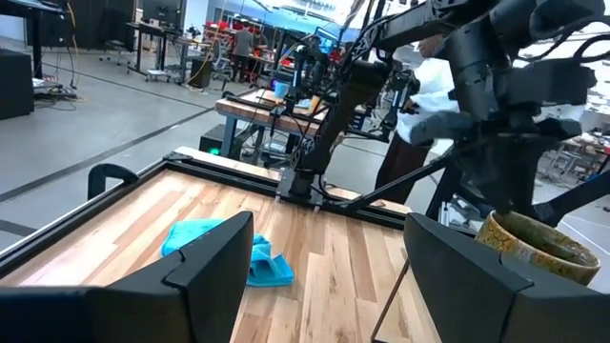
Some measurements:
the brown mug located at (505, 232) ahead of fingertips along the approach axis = 17.5cm
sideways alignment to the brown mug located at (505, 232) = 19.0cm to the right
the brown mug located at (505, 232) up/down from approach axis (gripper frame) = 10.6cm down
